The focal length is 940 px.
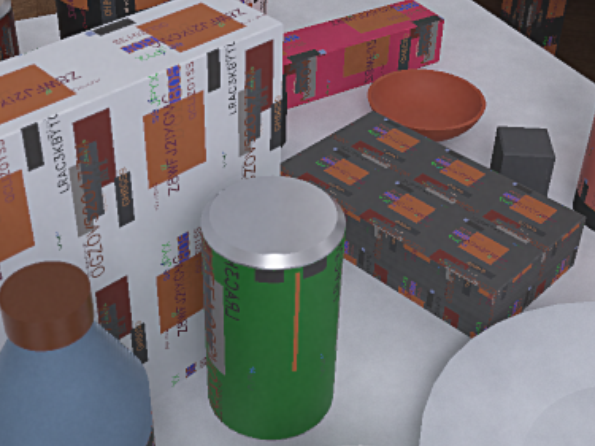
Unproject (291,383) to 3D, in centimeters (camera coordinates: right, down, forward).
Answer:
(-0.3, 7.6, 44.8)

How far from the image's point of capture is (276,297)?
41.1cm

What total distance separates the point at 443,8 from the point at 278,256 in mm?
537

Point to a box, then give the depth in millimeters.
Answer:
(359,49), 730 millimeters

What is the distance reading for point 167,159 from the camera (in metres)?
0.415

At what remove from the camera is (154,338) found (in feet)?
1.544

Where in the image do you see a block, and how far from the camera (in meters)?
(524, 156), 0.607 meters

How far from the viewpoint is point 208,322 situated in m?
0.447

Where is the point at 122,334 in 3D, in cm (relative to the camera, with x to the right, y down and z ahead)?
(-8.4, 5.3, 45.1)

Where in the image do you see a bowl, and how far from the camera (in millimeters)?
(427, 102), 727 millimeters

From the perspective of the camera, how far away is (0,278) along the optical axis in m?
0.380

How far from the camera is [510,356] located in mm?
509

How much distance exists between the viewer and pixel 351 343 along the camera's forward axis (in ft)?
1.743

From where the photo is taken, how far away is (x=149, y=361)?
1.564ft

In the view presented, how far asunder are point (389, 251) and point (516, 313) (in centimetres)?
8.1
